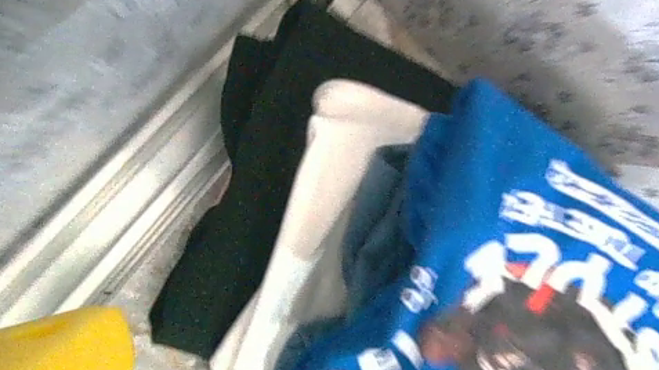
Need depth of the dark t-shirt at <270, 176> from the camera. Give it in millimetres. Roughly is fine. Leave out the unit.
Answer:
315
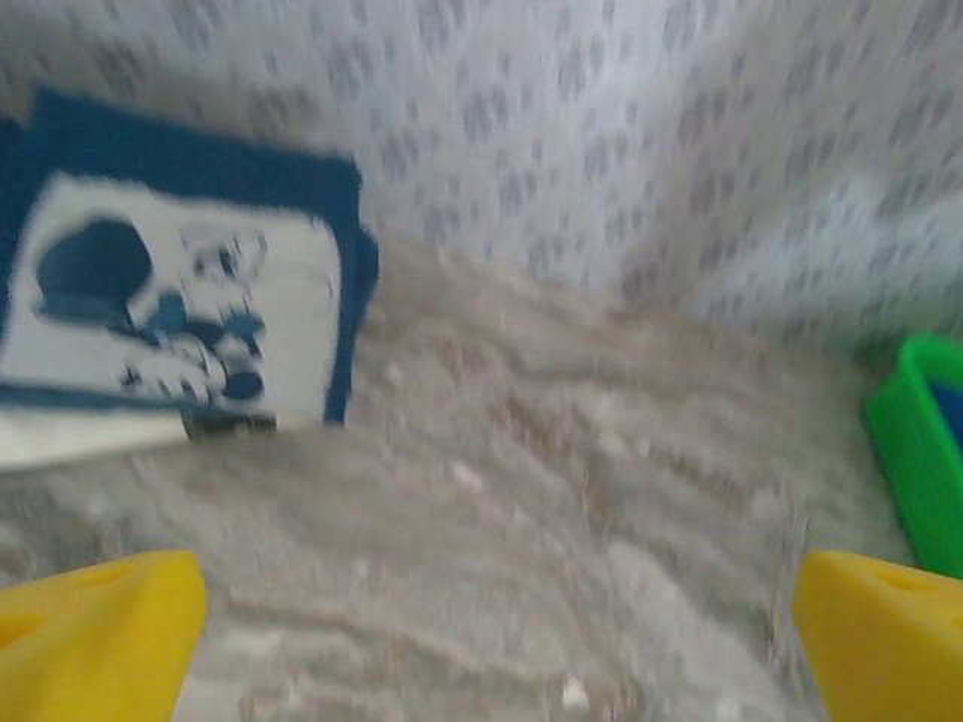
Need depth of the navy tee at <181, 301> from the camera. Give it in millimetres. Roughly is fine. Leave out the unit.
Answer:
354
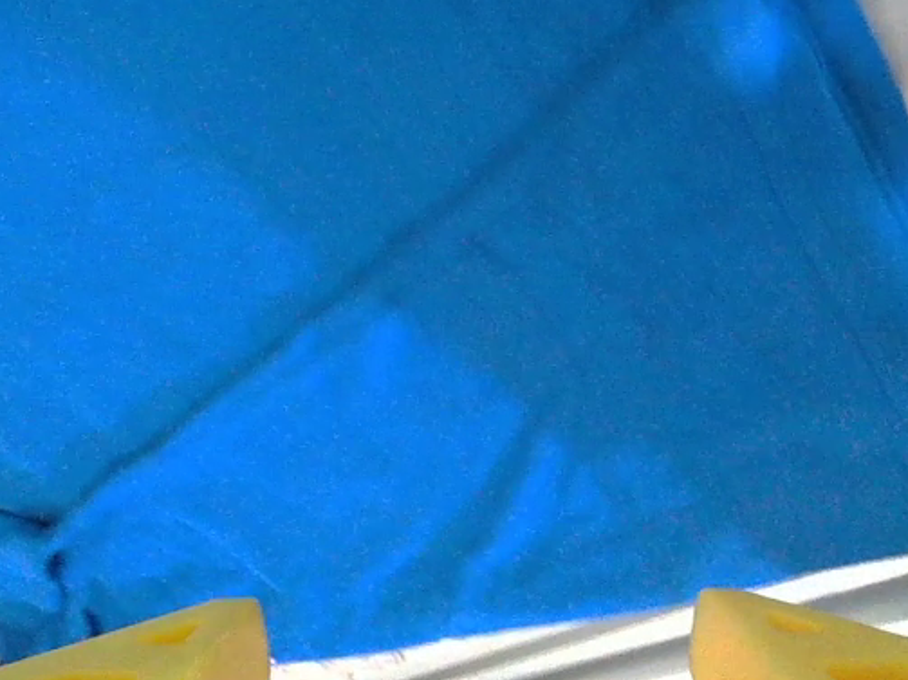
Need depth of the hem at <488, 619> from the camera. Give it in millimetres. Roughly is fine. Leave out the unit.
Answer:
269
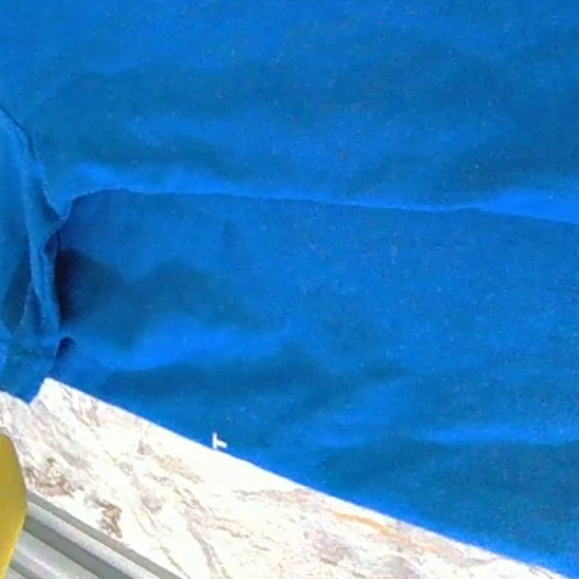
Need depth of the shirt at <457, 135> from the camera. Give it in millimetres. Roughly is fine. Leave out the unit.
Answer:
195
